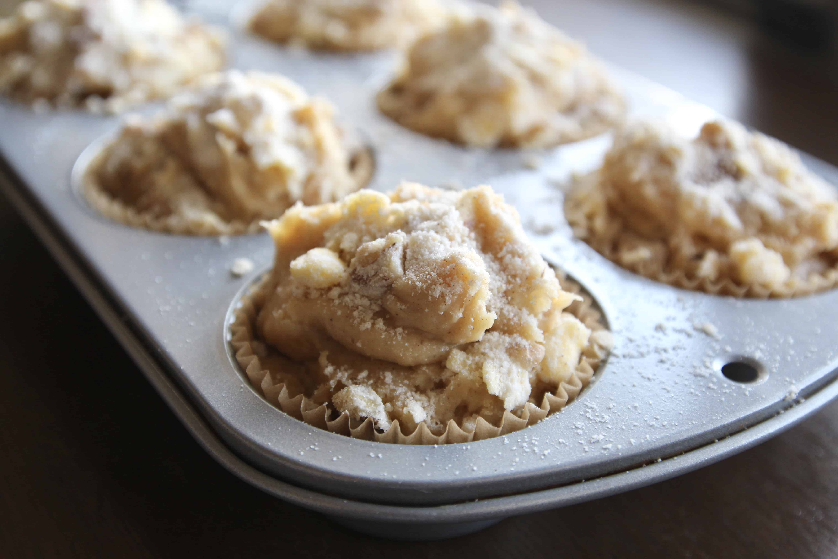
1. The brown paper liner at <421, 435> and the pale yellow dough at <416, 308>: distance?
Looks like 2.2 centimeters.
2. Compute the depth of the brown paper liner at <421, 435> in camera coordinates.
That's 20.5 centimeters.
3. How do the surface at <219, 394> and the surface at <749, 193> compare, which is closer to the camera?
The surface at <219, 394> is closest.
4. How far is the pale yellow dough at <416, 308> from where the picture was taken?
About 20.7 centimeters.
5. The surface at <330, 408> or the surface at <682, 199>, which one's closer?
The surface at <330, 408> sits closer.
